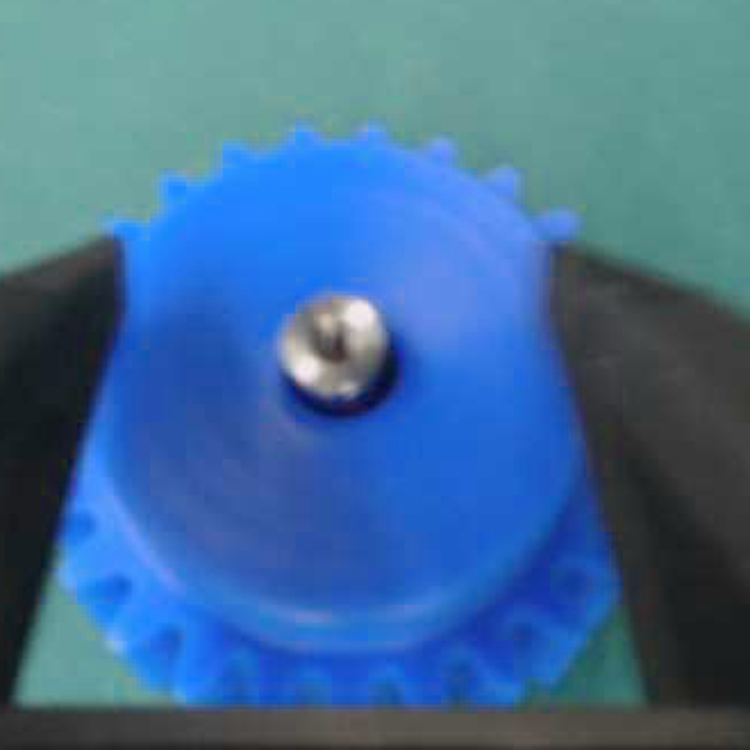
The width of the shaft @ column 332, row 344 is 1.3 centimeters.
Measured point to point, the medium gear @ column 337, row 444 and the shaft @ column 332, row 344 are 1.1 centimeters apart.
